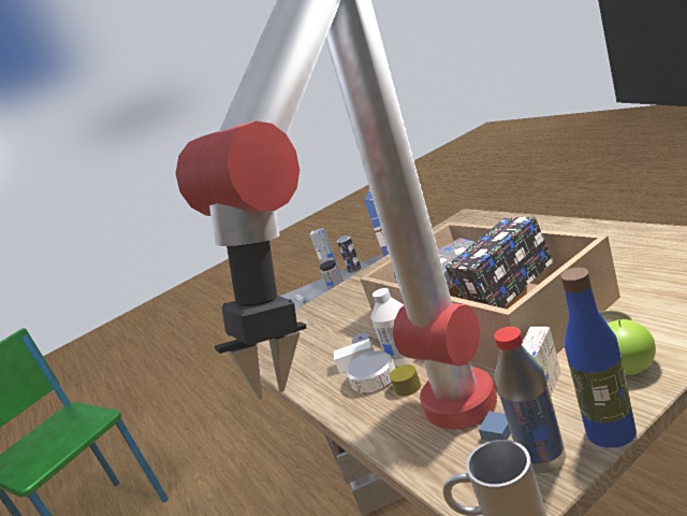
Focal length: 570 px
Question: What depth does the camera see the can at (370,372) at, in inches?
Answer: 39.0 inches

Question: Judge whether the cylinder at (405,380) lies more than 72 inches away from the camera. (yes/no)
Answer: no

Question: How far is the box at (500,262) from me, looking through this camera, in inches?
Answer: 37.6 inches

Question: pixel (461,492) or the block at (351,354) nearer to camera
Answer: pixel (461,492)

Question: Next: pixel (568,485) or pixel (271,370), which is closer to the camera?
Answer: pixel (568,485)

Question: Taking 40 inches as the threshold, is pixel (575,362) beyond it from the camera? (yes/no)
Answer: no

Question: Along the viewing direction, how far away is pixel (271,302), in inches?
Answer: 23.3 inches

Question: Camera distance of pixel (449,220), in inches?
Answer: 64.2 inches

